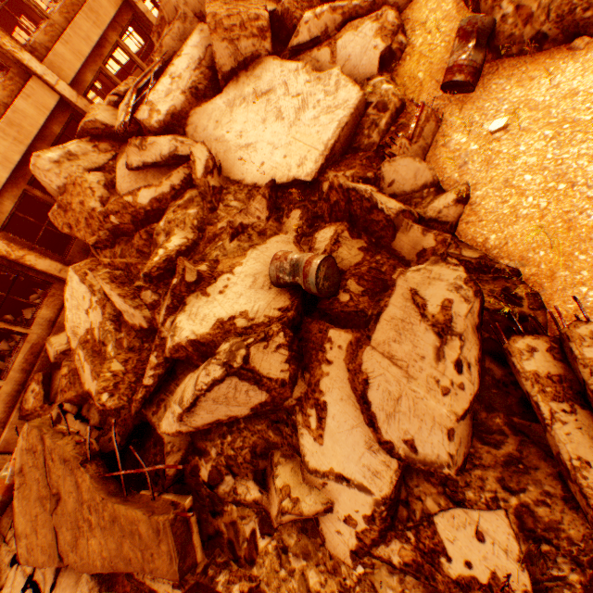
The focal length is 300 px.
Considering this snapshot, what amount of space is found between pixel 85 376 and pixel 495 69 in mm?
9459

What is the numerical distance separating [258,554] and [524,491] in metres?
2.98

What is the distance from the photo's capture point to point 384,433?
9.53ft

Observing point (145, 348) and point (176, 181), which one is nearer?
point (145, 348)

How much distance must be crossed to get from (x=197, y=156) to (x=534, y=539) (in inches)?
267

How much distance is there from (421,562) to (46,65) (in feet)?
44.5

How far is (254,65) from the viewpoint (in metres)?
6.51

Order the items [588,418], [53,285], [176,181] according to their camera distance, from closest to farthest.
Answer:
[588,418] < [176,181] < [53,285]

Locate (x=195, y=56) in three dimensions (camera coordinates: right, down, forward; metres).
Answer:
(-2.36, -5.64, 6.96)

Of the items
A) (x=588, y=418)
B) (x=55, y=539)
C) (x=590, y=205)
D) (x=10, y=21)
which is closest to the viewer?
(x=588, y=418)

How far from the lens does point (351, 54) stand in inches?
235

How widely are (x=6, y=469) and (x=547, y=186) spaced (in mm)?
10951

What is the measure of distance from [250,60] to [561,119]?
5.87 m

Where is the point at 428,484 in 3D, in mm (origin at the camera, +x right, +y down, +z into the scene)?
(1315, 1869, 2953)

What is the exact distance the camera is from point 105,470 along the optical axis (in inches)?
163

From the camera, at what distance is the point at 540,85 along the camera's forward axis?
432cm

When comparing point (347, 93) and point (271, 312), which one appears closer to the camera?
point (271, 312)

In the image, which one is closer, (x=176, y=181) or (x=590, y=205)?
(x=590, y=205)

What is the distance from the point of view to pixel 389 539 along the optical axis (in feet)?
9.60

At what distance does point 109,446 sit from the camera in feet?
15.7

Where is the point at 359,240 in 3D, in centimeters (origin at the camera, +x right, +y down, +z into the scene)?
(93, -82, 434)

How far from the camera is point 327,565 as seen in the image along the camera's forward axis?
127 inches

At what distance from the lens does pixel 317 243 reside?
4.36 metres
